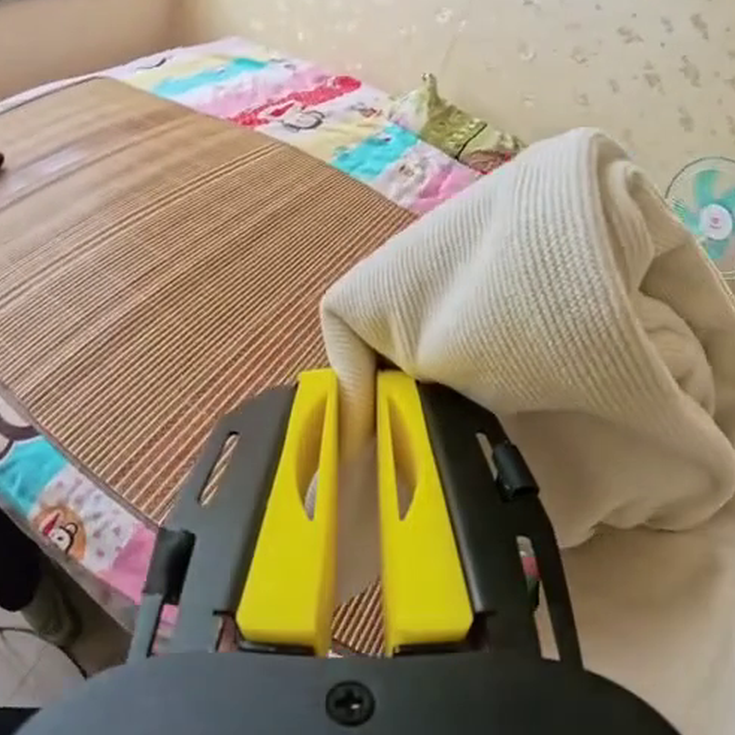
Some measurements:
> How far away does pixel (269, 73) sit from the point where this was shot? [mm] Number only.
1186
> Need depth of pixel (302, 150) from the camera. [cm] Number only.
88.4
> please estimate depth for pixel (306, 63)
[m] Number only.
1.346
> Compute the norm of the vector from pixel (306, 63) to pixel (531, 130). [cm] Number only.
86.1
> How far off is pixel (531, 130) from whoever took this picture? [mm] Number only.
1214
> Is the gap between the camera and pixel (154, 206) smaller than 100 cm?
Yes.
